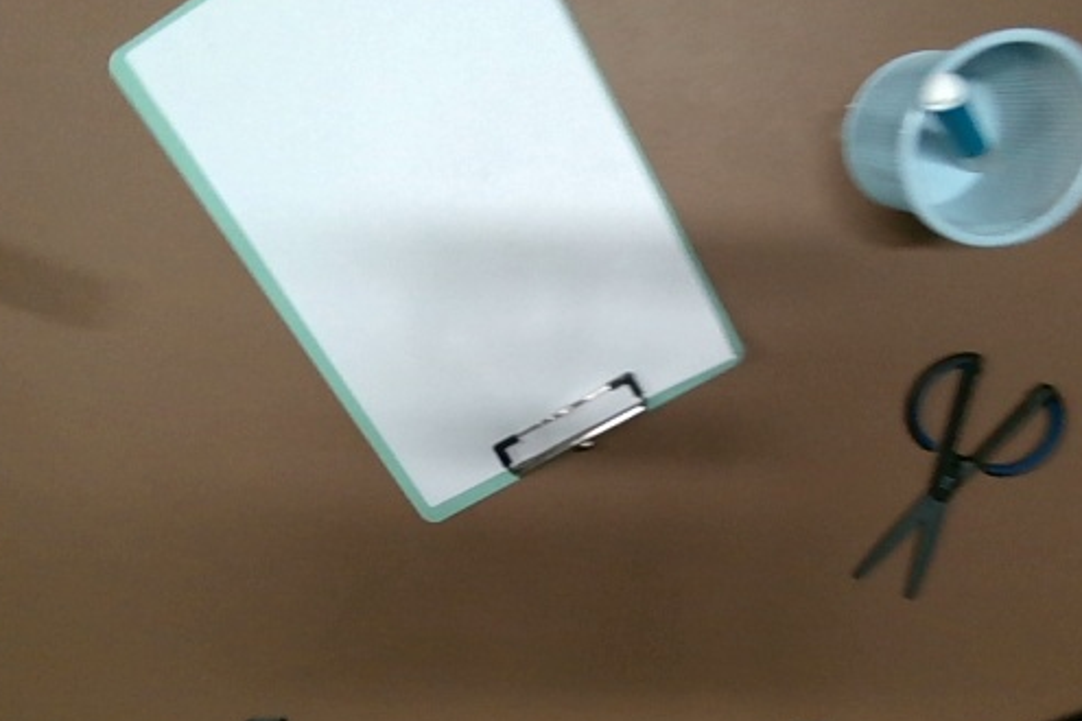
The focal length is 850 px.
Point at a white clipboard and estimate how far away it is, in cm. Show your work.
Location: (381, 101)
Opposite edges: (258, 282), (609, 94)
Span in the image = √((609 - 258)² + (282 - 94)²) = 398 px
Real span ≈ 22.2 cm
Depth = focal length · real span / span in the image = 850 · 22.2 / 398 = 47.4 cm
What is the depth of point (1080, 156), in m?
0.375
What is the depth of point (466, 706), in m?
0.579
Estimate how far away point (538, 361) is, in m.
0.494
